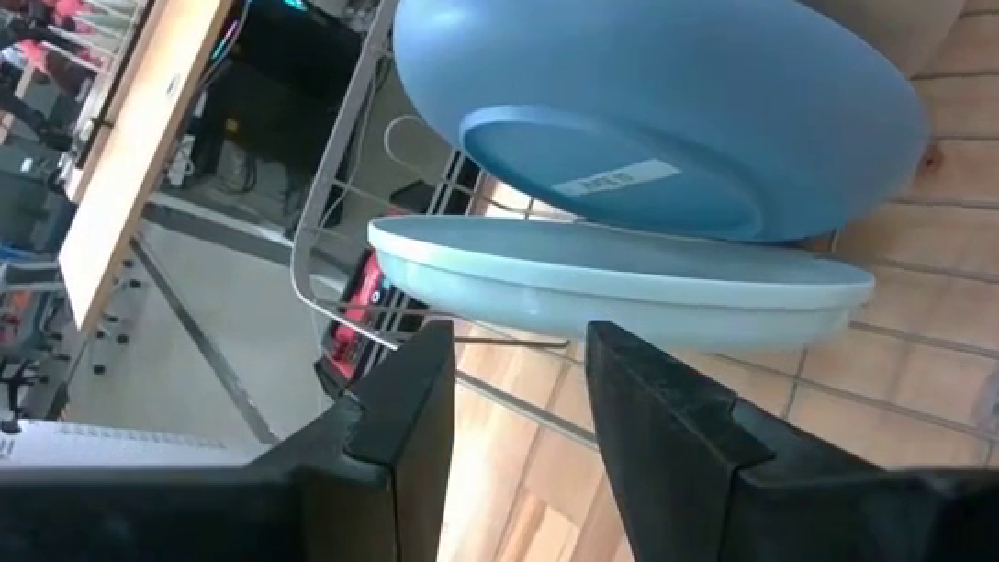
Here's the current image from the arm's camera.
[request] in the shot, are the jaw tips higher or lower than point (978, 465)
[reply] The jaw tips are higher in the shot.
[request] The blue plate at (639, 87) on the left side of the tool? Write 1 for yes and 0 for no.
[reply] 0
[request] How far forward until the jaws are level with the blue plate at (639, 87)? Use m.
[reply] About 0.064 m, forward only.
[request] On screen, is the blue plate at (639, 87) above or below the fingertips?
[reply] The blue plate at (639, 87) appears above the fingertips in the picture.
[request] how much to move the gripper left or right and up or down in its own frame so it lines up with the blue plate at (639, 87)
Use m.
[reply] Go 0.035 m to the right and 0.040 m up.
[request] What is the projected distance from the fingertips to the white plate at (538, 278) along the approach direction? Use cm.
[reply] 4.9 cm.
